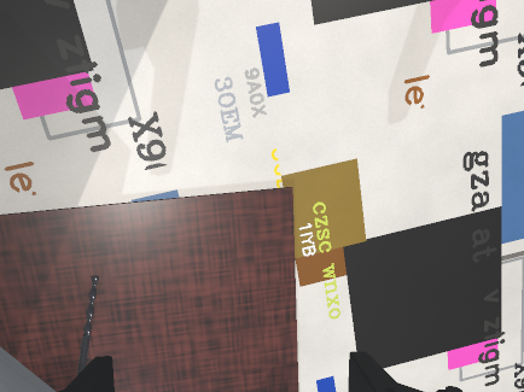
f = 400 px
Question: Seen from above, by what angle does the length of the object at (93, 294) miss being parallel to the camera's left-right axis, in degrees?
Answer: ~76 deg

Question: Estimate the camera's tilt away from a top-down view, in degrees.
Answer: ~16 deg

